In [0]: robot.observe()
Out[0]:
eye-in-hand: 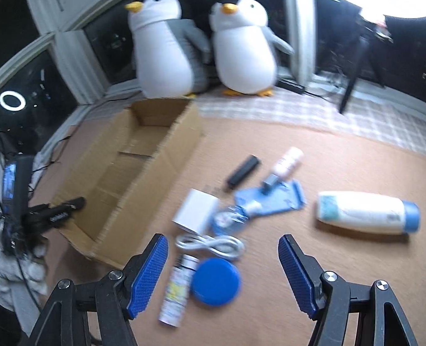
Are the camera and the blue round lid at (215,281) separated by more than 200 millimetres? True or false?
False.
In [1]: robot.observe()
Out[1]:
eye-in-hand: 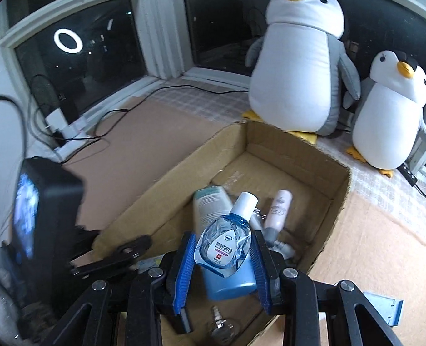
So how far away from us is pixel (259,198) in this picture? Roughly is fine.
Roughly 239 millimetres.
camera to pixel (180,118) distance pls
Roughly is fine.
Roughly 394 millimetres.
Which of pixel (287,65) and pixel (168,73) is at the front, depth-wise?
Pixel (287,65).
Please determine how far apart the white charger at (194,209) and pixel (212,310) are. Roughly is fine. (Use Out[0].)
Roughly 113 millimetres.
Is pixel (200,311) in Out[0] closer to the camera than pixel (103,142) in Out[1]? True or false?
True.
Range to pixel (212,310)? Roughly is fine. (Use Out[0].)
Roughly 160 millimetres.
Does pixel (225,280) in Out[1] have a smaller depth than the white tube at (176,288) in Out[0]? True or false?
True.
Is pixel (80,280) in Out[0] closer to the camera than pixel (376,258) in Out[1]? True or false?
False.
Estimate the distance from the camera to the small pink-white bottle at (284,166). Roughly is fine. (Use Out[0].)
Roughly 224 millimetres.
